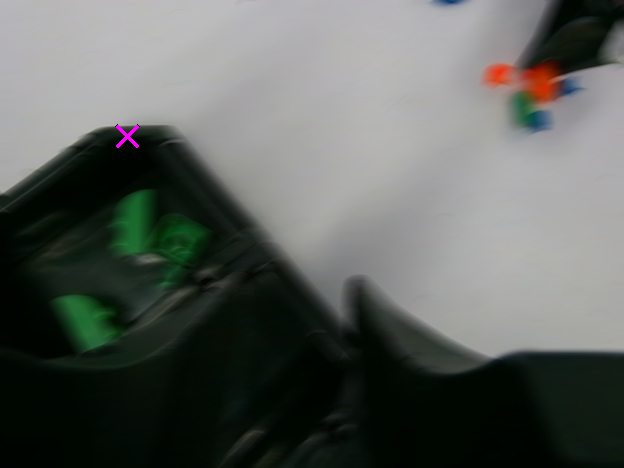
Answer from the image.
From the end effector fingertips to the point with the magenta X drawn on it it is 7.0 in.
